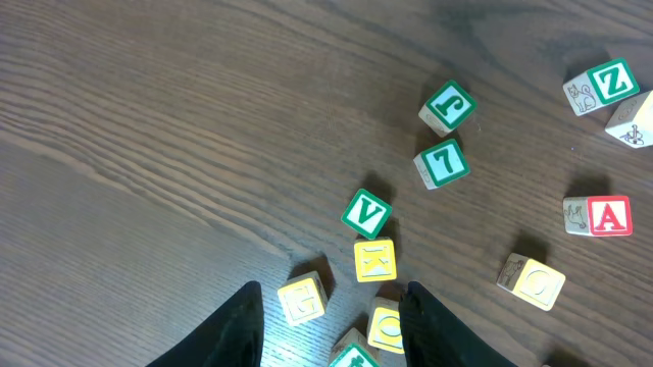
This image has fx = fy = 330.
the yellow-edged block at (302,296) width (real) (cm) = 3.3
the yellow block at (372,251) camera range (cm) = 25.5
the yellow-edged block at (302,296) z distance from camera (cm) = 25.7
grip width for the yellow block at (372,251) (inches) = 1.2
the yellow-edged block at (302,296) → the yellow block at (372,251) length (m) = 0.065
